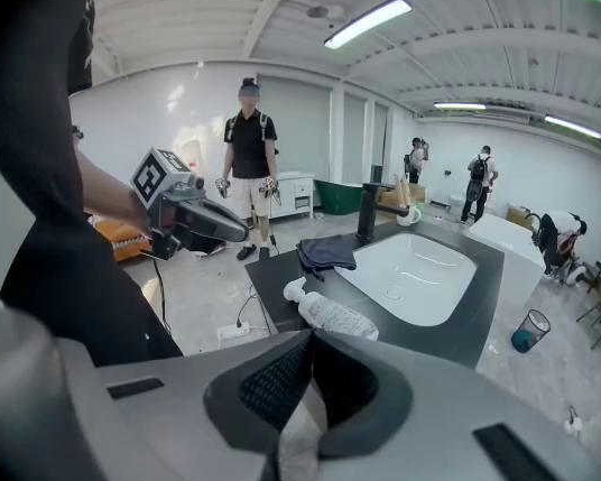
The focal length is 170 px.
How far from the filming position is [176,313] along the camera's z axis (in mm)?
1119

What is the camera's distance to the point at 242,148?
141.2 cm

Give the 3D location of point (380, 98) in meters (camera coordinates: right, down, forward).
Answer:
(1.846, -3.472, 3.125)

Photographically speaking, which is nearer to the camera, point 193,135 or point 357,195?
point 193,135

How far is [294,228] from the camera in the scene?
103.55 inches

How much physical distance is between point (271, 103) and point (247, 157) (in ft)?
6.474

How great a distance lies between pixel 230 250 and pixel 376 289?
1.866m

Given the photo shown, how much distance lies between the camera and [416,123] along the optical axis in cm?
381.8

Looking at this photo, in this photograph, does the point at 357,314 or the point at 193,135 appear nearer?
the point at 357,314

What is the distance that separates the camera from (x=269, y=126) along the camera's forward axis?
1358 mm

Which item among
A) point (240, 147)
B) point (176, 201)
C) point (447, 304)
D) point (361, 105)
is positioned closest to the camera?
point (176, 201)

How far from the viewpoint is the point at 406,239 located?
1.935ft

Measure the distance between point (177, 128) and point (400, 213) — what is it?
9.949ft

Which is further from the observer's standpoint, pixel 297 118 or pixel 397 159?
pixel 397 159

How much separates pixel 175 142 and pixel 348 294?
9.870 feet

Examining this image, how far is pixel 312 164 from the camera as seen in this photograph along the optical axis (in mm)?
3283

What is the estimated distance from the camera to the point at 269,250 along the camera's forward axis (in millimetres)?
1971

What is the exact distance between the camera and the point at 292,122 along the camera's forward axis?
281.9 cm

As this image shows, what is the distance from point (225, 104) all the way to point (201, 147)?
761 mm

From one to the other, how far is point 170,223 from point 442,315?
1.578 ft

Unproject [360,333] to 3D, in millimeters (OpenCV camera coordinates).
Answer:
(73, 116, 185)

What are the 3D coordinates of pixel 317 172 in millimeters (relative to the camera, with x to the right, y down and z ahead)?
(348, -1437, 3405)

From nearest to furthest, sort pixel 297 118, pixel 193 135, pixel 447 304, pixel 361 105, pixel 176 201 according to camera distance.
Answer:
pixel 176 201 → pixel 447 304 → pixel 193 135 → pixel 297 118 → pixel 361 105
